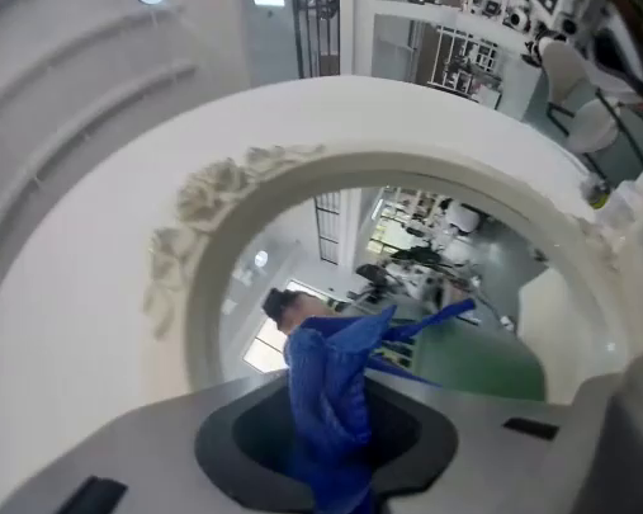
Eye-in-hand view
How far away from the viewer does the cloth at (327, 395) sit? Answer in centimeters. 8 cm.
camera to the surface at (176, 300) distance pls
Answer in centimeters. 13 cm.
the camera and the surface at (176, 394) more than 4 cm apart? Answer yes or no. Yes.
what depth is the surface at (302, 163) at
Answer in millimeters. 239 mm.
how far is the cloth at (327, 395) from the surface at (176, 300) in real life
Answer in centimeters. 14 cm.
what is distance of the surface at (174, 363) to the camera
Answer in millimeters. 106 mm.
